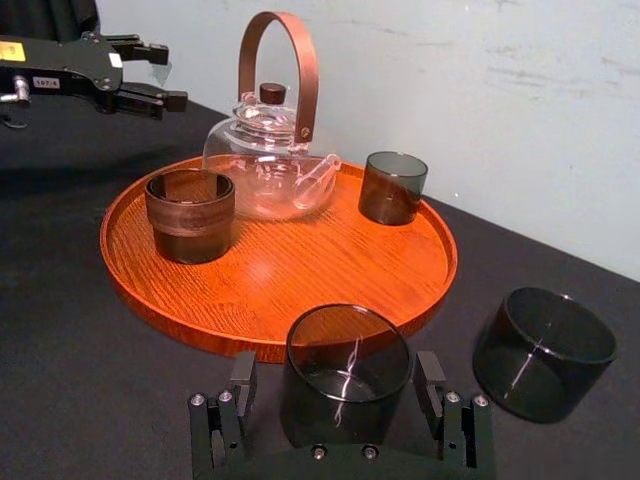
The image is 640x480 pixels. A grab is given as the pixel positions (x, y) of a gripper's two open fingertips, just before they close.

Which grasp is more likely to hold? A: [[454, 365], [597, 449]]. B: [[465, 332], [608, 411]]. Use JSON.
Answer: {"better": "B", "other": "slips"}

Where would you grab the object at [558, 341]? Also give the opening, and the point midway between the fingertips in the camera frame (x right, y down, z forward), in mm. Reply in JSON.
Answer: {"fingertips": [[476, 317], [613, 396]], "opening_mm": 87, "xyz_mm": [140, 69, 253]}

